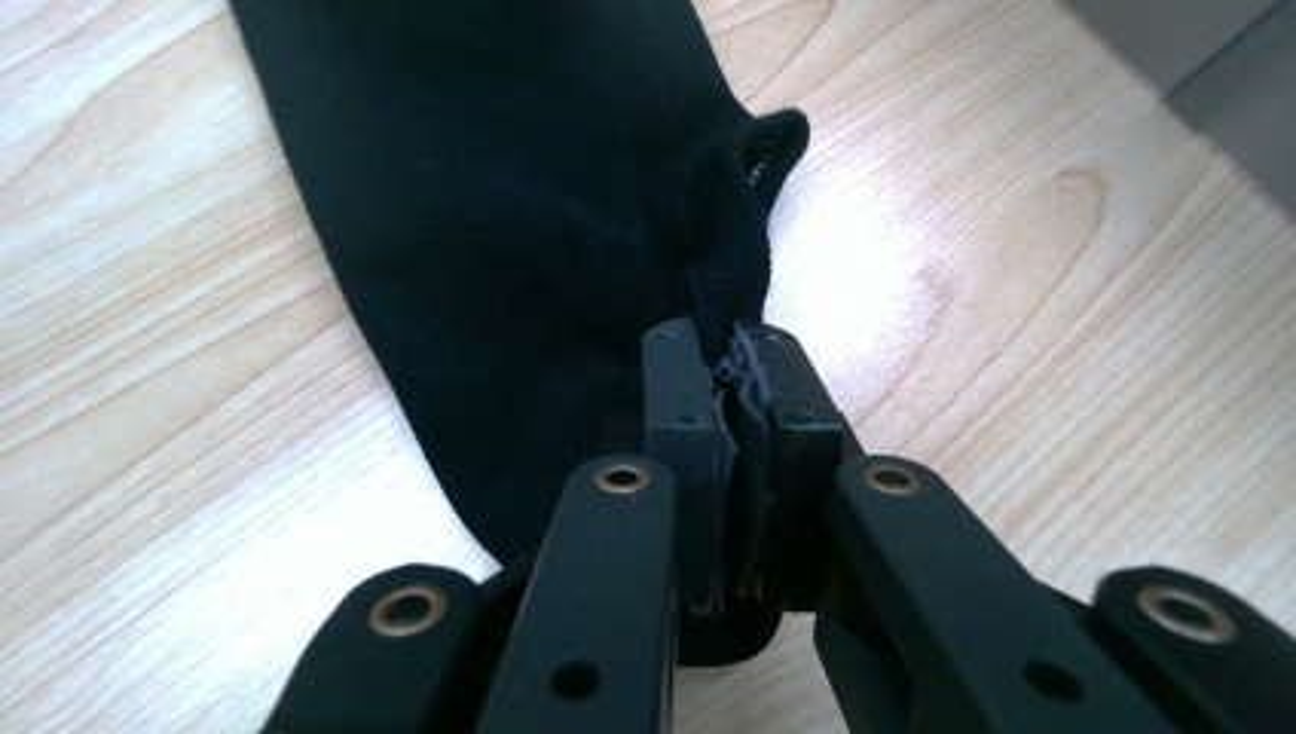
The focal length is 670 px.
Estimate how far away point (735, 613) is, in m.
0.090
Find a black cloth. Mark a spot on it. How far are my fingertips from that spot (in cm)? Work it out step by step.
Where the fingertips would meet: at (707, 378), depth ≈ 11.2 cm
Black cloth: at (536, 166), depth ≈ 11.0 cm
Ahead = object depth − fingertip depth = 11.0 − 11.2 = -0.2 cm
Right of the fingertips ≈ -2.8 cm
Down from the fingertips ≈ -3.5 cm
Distance = √(ahead² + right² + down²) = √((-0.2)² + (-2.8)² + (-3.5)²) = 4.5 cm
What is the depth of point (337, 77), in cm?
11.4
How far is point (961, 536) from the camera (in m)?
0.063
